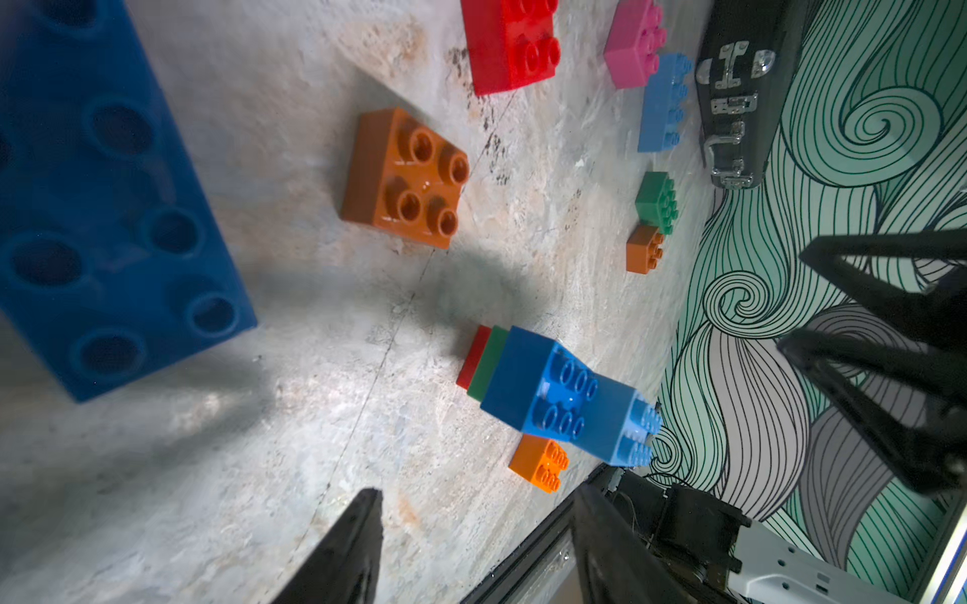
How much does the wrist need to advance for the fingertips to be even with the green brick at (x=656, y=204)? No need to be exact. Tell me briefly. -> 10 inches along the approach axis.
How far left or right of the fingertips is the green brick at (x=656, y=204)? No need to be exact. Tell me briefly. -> It's 6 inches right.
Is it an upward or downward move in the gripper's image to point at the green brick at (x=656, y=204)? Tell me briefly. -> Nudge it up.
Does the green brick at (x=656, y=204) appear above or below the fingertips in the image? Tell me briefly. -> In the image, the green brick at (x=656, y=204) is above the fingertips.
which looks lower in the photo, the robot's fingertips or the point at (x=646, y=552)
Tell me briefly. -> The point at (x=646, y=552) is lower in the photo.
